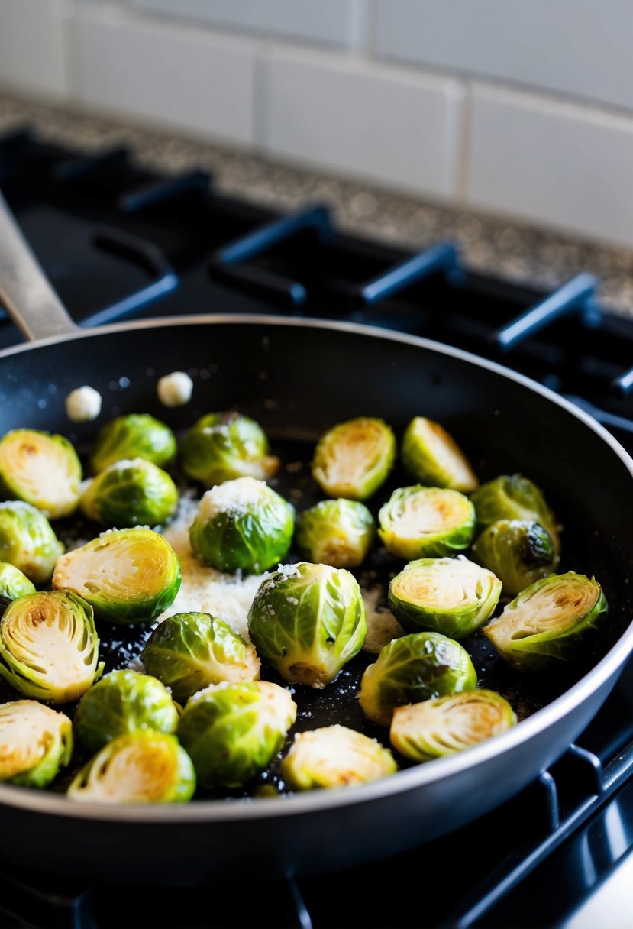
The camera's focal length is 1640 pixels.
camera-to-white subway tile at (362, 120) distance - 108.5cm.
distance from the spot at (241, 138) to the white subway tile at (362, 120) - 12.2cm.
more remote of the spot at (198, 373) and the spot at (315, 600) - The spot at (198, 373).
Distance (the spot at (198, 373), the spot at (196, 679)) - 24.7cm.
